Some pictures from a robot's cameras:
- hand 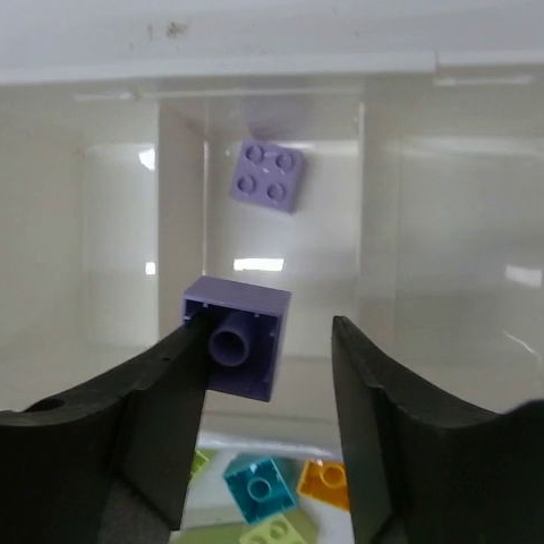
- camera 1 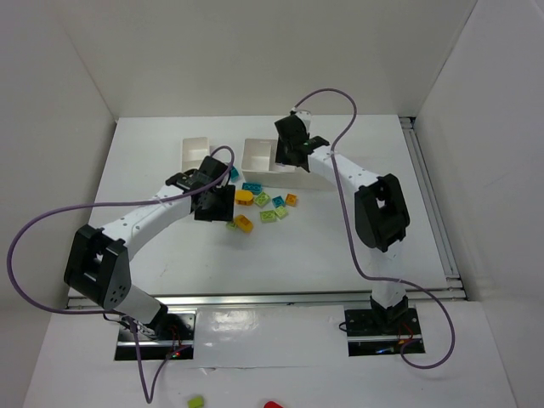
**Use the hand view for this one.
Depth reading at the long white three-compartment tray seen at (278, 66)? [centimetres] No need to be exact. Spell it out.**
Fifteen centimetres.

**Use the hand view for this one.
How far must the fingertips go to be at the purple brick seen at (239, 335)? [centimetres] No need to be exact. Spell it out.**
Two centimetres.

